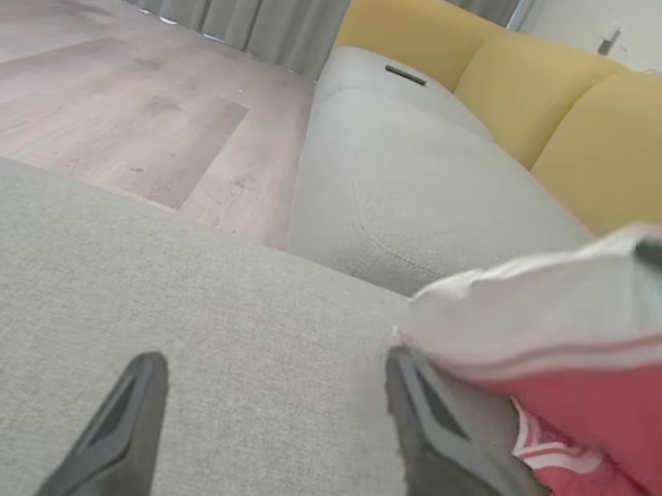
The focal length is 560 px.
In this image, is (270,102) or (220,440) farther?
(270,102)

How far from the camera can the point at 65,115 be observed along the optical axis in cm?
153.2

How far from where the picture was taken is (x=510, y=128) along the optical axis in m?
1.952

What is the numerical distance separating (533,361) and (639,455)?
0.234ft

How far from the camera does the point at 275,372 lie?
0.296 meters

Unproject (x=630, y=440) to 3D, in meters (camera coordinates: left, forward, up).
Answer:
(-0.156, 0.293, -0.101)

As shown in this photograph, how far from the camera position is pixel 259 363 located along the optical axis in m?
0.299

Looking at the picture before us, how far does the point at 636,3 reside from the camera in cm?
221.4

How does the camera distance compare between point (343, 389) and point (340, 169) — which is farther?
point (340, 169)

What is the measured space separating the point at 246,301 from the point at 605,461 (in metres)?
0.227

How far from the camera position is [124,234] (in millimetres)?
380

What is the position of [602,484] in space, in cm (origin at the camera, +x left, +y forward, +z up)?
(-14.6, 29.8, -12.7)

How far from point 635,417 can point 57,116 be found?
157.2 centimetres

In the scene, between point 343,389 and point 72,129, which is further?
point 72,129

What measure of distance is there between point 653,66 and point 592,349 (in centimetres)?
197.0

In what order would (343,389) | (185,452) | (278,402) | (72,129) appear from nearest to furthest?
(185,452), (278,402), (343,389), (72,129)

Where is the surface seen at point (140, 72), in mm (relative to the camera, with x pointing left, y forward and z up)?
(754, 2228, 695)

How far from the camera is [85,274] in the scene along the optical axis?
31.4cm

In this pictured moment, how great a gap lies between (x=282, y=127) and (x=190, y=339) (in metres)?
2.130

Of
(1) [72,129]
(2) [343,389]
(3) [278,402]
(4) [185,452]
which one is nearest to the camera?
(4) [185,452]

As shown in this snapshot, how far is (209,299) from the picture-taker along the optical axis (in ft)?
1.113

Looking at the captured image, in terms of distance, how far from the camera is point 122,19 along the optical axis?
2997 mm

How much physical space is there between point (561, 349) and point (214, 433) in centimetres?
18.5
